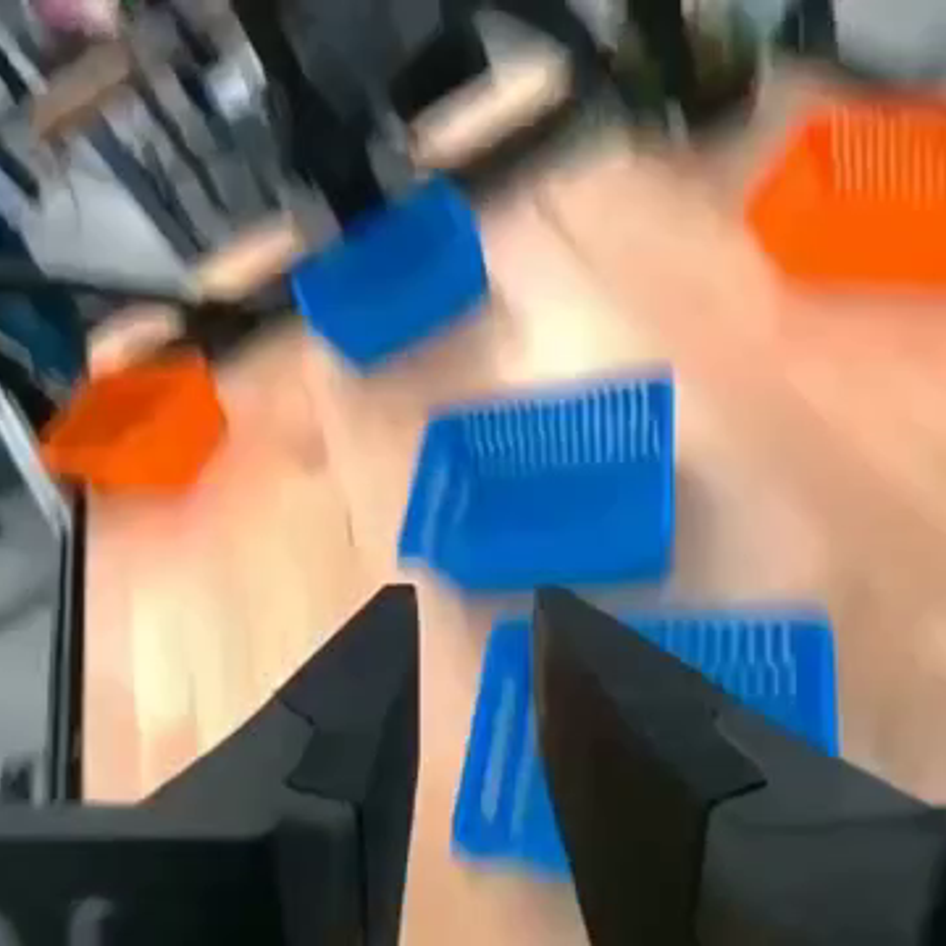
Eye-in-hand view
Operator: Checking: how far is the blue basket near x=545, y=482 from the orange basket near x=140, y=398?
Robot: 437mm.
Operator: Width of the orange basket near x=140, y=398 please.
Robot: 167mm.
Operator: please estimate depth for the orange basket near x=140, y=398
Robot: 801mm.
Operator: depth of the blue basket near x=545, y=482
Robot: 536mm.
